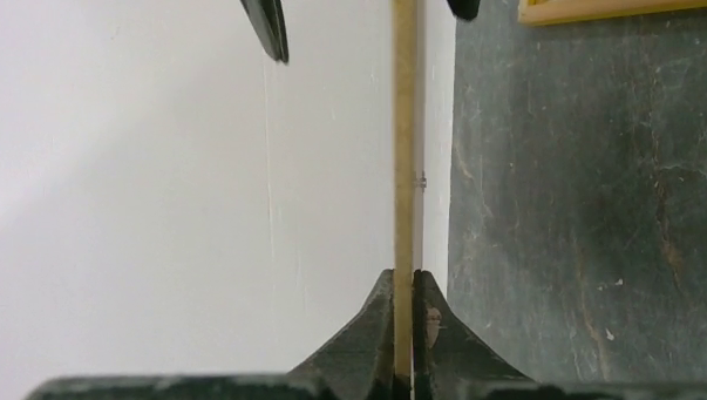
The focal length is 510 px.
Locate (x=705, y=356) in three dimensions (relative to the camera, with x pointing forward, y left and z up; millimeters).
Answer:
(302, -230, -102)

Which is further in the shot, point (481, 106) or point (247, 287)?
point (247, 287)

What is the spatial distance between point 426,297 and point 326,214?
22.37 inches

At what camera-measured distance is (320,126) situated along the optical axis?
65.9 cm

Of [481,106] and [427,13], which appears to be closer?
[481,106]

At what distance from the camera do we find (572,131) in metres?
0.425

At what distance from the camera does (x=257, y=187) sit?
65.7 cm

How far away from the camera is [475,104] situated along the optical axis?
0.597 meters

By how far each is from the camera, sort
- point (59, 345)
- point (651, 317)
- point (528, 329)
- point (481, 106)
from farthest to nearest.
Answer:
point (59, 345) > point (481, 106) > point (528, 329) > point (651, 317)

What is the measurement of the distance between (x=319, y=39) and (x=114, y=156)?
0.275 m

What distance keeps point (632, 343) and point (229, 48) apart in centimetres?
52.6

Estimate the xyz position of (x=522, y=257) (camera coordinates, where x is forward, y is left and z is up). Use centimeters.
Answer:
(51.3, -17.8, -6.0)

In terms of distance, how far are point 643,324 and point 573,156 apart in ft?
0.496

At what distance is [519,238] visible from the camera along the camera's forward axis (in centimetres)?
51.5

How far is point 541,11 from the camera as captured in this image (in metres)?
0.432

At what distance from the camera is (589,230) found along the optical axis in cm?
40.9

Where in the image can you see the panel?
[403, 110]

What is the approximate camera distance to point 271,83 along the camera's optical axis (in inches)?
25.10
